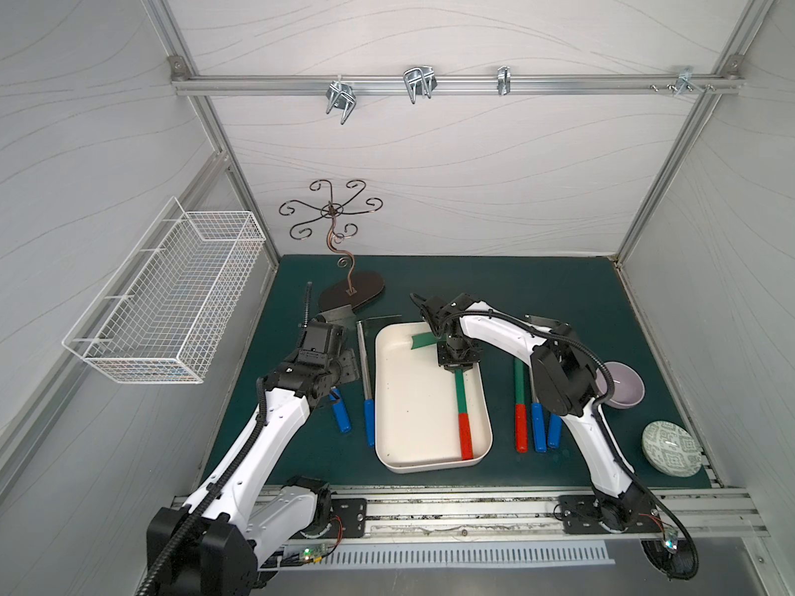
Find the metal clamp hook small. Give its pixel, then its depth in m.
(503, 83), 0.795 m
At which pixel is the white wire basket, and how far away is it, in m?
(163, 317), 0.696 m
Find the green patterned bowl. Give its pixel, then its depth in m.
(671, 447), 0.836 m
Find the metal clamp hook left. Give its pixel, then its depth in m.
(342, 96), 0.779 m
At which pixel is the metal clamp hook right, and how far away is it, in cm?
(685, 80), 78.0 cm
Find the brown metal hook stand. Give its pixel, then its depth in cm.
(353, 291), 112.1 cm
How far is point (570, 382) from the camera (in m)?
0.59
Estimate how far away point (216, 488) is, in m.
0.42
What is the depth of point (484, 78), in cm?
81.7
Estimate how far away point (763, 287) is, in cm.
74.4
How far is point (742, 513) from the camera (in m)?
0.77
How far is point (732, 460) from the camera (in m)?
0.83
